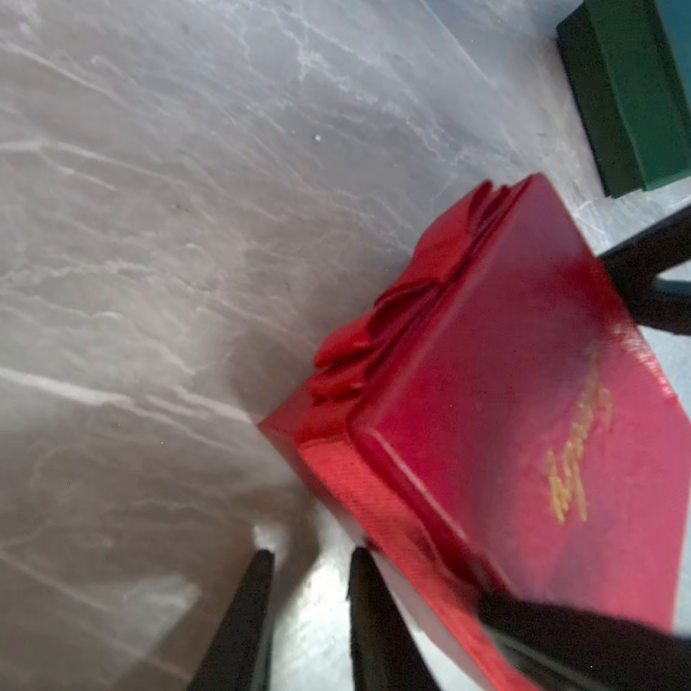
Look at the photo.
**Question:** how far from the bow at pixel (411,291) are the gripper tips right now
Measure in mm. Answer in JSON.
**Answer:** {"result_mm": 66}

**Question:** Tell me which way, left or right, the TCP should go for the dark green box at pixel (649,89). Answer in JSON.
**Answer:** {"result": "right"}

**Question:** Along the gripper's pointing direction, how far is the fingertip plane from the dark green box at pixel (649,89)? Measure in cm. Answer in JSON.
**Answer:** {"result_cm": 12.9}

